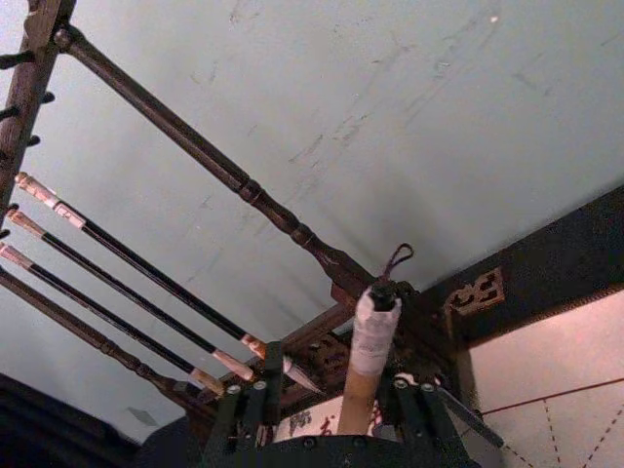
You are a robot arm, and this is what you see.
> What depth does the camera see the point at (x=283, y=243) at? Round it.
40 centimeters
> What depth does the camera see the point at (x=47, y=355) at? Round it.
72 centimeters
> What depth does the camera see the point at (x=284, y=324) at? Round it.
49 centimeters
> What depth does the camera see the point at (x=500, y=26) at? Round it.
24 centimeters
